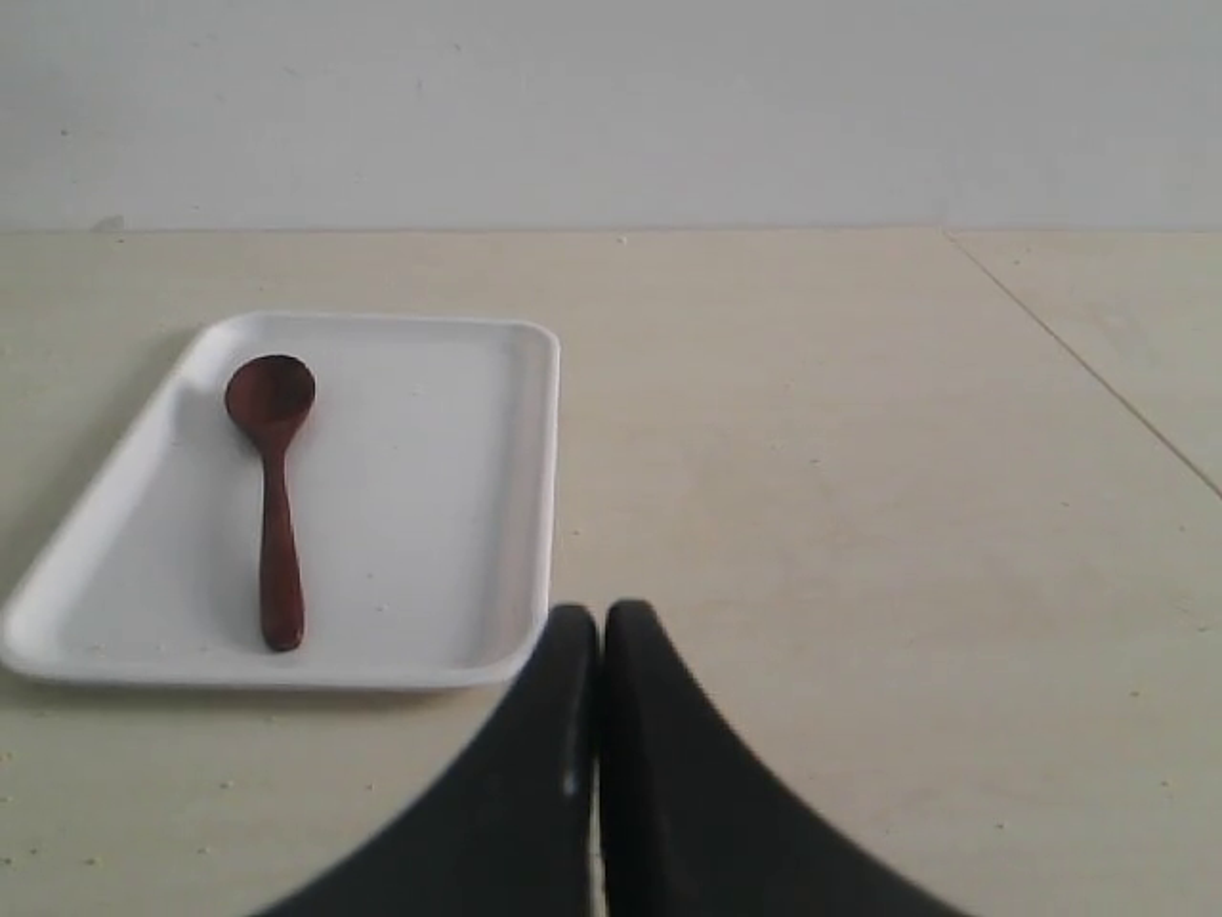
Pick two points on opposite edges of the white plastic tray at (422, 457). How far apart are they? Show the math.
Actual span ≈ 19.5 cm
Edges: (86, 494), (551, 511)
Span in pixels = √((551 − 86)² + (511 − 494)²) = 465 px
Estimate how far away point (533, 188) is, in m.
0.653
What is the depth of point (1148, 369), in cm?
55.4
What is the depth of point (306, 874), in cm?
27.7
